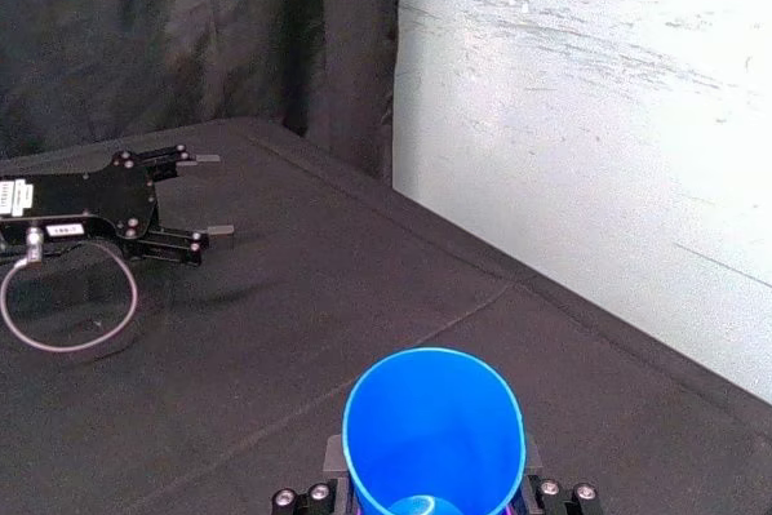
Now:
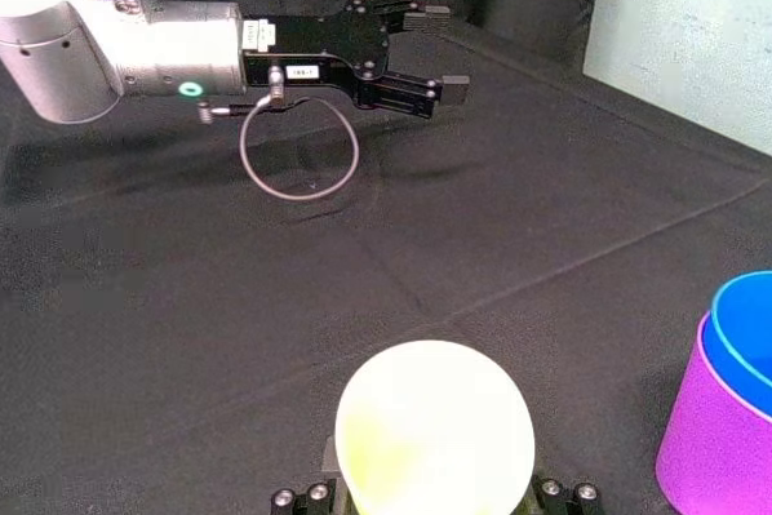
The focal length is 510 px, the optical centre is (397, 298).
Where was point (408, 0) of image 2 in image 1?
[180, 150]
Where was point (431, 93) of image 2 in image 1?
[196, 246]
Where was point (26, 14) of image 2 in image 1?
out of view
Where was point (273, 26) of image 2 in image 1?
[30, 186]
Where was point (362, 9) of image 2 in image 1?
[129, 163]
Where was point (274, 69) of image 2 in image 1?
[32, 230]
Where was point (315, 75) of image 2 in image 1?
[80, 231]
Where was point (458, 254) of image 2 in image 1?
[237, 388]
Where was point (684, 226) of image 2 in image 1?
[440, 337]
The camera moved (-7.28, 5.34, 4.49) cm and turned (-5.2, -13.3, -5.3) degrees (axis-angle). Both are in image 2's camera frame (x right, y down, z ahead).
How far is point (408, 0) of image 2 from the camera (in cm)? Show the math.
Match in image 1: (180, 150)
Lens distortion: small
Without the rotation = (180, 150) rotated by (5.2, 13.3, 5.3) degrees = (321, 96)
Parallax in y = 96 − 0 = 96 px
Pixels from centre = 96 − 298 = -202 px
Depth = (focal length × move down − pixels from centre × move ahead) ÷ parallax = (510 × 5.34 − (-202) × 4.49) ÷ 96 = (2723.4 − (-906.98)) ÷ 96 = 3630.38 ÷ 96 = 37.8 cm
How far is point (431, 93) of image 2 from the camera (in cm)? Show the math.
Match in image 1: (196, 246)
Lens distortion: small
Without the rotation = (196, 246) rotated by (5.2, 13.3, 5.3) degrees = (329, 191)
Parallax in x = 329 − 431 = -102 px
Pixels from centre = 329 − 397 = -68 px
Depth = (focal length × move right − pixels from centre × move ahead) ÷ parallax = (510 × (-7.28) − (-68) × 4.49) ÷ (-102) = (-3712.8 − (-305.32)) ÷ (-102) = -3407.48 ÷ (-102) = 33.4 cm
